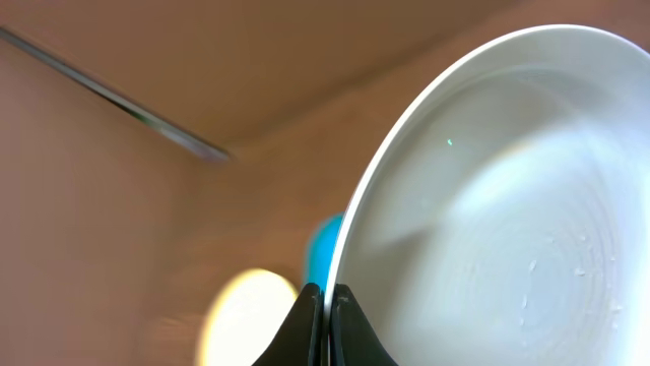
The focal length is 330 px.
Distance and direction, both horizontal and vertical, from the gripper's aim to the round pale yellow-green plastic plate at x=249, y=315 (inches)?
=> left: 4.5 and down: 12.3
